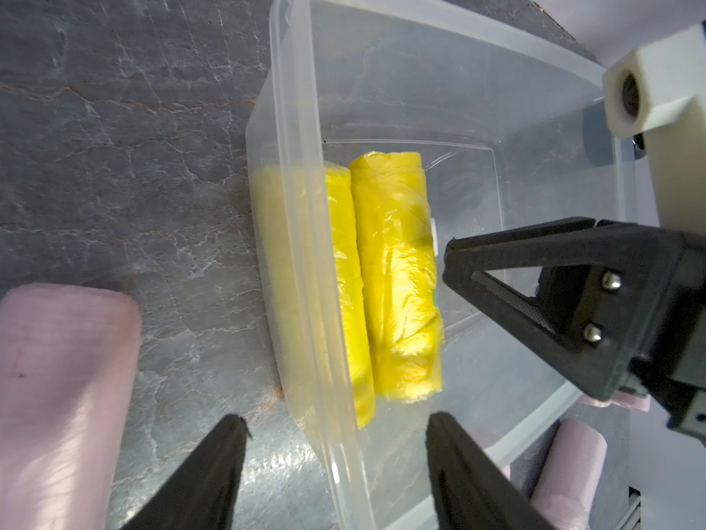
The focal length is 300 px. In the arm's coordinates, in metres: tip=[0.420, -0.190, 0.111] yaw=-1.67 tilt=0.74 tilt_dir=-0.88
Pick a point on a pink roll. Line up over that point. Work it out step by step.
Pink roll: pixel (564, 492)
Going straight down, the gripper lands at: (329, 428)
Gap right in the image ~ 0.343 m
Gap up in the image ~ -0.181 m
Image right, in the arm's axes = (cos(yaw), sin(yaw)) = (cos(-1.67), sin(-1.67)) = (-0.099, -0.995)
Image up, in the arm's axes = (-sin(yaw), cos(yaw)) = (0.995, -0.099)
Move = gap right * image right + gap up * image up = 0.343 * (-0.099, -0.995) + (-0.181) * (0.995, -0.099) = (-0.214, -0.323) m
Goal = tip + move = (0.420, -0.190) + (-0.214, -0.323) = (0.206, -0.513) m
Distance to move = sqrt((-0.214)**2 + (-0.323)**2) = 0.387 m
Lined up before moving (within 0.02 m)? 0.387 >= 0.02, so no
